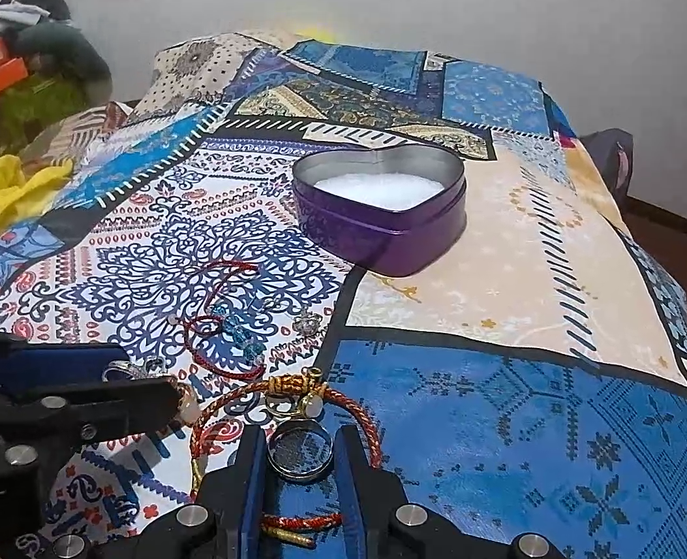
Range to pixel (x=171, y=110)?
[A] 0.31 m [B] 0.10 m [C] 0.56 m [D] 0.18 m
C
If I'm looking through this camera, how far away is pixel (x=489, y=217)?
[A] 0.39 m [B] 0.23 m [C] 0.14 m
B
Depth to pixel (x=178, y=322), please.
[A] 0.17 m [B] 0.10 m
A
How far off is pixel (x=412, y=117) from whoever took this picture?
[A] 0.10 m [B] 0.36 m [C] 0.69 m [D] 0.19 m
B
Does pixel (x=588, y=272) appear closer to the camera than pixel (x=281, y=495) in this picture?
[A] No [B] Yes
A
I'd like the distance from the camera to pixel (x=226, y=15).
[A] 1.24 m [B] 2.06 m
A
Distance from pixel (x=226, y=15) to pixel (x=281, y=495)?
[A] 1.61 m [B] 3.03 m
A
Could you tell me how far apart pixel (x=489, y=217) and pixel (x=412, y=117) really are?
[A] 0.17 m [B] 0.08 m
A
